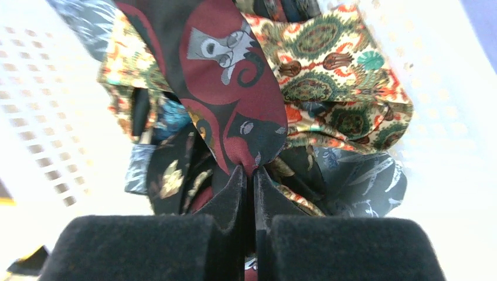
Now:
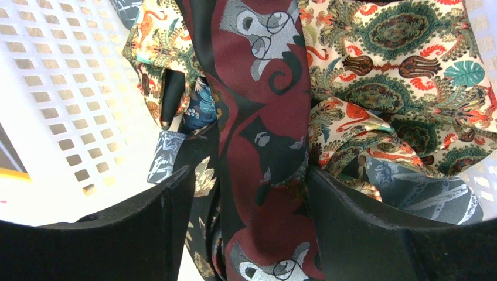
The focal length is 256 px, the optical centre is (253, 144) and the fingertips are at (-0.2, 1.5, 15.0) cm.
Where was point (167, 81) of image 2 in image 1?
[136, 99]
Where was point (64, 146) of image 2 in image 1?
[43, 163]
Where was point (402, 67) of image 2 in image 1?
[325, 62]
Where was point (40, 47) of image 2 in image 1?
[15, 80]
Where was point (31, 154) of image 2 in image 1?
[12, 174]
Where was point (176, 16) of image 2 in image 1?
[139, 43]
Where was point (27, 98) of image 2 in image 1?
[6, 123]
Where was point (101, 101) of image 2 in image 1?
[73, 123]
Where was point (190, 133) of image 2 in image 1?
[158, 144]
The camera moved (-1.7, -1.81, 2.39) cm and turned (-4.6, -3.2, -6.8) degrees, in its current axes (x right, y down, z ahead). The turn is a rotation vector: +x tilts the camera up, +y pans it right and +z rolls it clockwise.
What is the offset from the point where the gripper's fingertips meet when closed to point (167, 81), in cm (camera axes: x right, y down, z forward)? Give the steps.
In image 1: (136, 99)
Lens distortion: small
With the camera's turn undone = (136, 99) rotated by (4.6, 3.2, 6.8) degrees = (158, 66)
Shift in y = 66 − 81 = -15 px
Pixels from centre = 66 − 144 = -78 px
Depth = (focal length × move down − pixels from centre × move ahead) / shift = (256 × (-1.81) − (-78) × 2.39) / (-15) = (-463.36 − (-186.42)) / (-15) = -276.94 / (-15) = 18.5 cm
Right of the camera = (x − centre x) × depth / focal length = (167 − 253) × 18.5 / 256 = -6.2 cm
Down from the camera = (y − centre y) × depth / focal length = (81 − 144) × 18.5 / 256 = -4.6 cm
From the fingertips = (right, down, depth) − fingertips = (-6.2, -4.6, 18.5) − (-0.2, 1.5, 15.0) = (-6.0, -6.1, 3.5) cm
Would closing now pinch that exact spot? no
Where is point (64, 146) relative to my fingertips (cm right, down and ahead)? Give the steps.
In image 1: (43, 163)
Lens distortion: small
With the camera's turn undone = (43, 163) rotated by (4.6, 3.2, 6.8) degrees = (66, 119)
Shift in y = 119 − 146 = -27 px
Pixels from centre = 119 − 144 = -25 px
Depth = (focal length × move down − pixels from centre × move ahead) / shift = (256 × (-1.81) − (-25) × 2.39) / (-27) = (-463.36 − (-59.75)) / (-27) = -403.61 / (-27) = 14.9 cm
Right of the camera ≈ -11.2 cm
Down from the camera ≈ 0.1 cm
From the fingertips = (right, down, depth) − fingertips = (-11.2, 0.1, 14.9) − (-0.2, 1.5, 15.0) = (-11.0, -1.4, -0.1) cm
Would closing now pinch that exact spot? no
